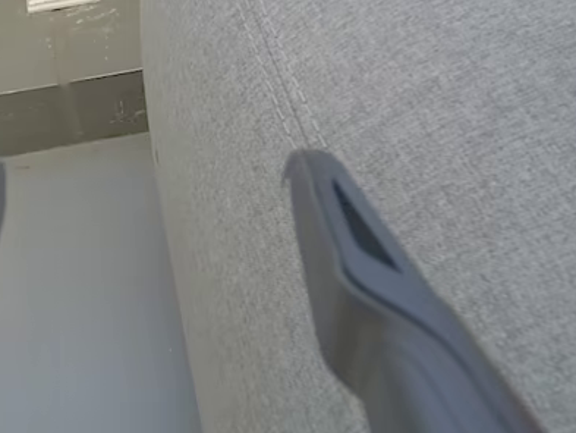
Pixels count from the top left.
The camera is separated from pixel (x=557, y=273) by 162 mm.
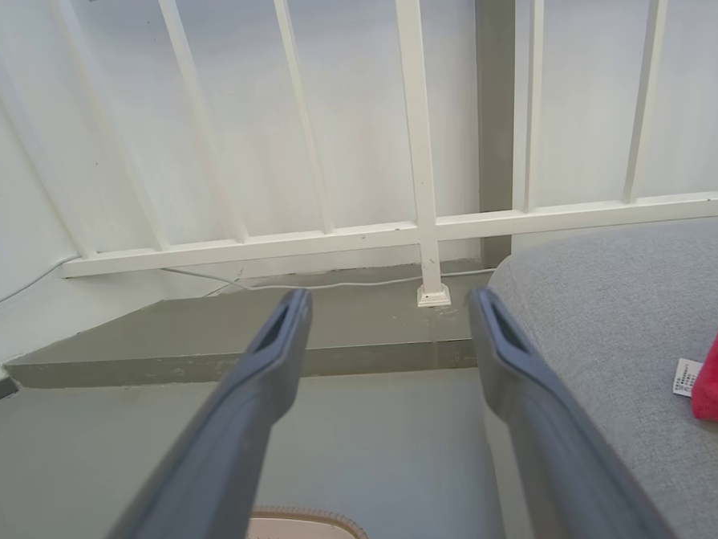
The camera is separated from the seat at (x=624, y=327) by 316 mm.
